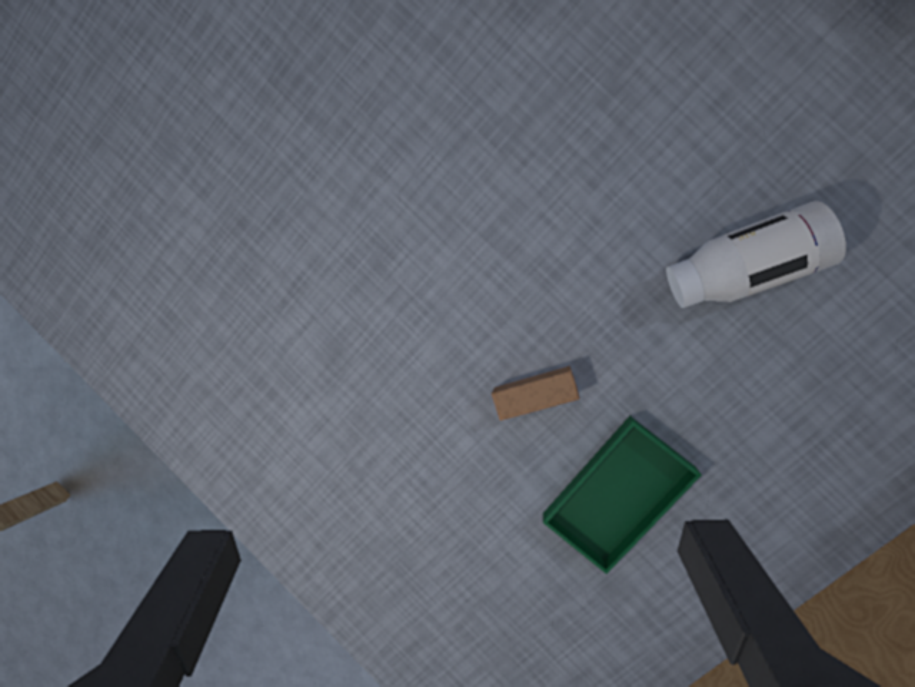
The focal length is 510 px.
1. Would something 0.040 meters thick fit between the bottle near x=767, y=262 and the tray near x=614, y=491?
Yes.
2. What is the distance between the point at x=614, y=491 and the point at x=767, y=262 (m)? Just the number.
0.195
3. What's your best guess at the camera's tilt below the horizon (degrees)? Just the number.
77
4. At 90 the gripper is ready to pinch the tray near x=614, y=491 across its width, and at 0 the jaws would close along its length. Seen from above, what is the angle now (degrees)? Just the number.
52
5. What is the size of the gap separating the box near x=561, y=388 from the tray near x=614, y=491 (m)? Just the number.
0.040
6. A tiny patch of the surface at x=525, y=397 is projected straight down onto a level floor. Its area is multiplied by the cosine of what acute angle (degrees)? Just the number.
0
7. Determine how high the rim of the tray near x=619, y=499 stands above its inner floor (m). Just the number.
0.015
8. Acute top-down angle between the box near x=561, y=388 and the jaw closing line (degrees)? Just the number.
17
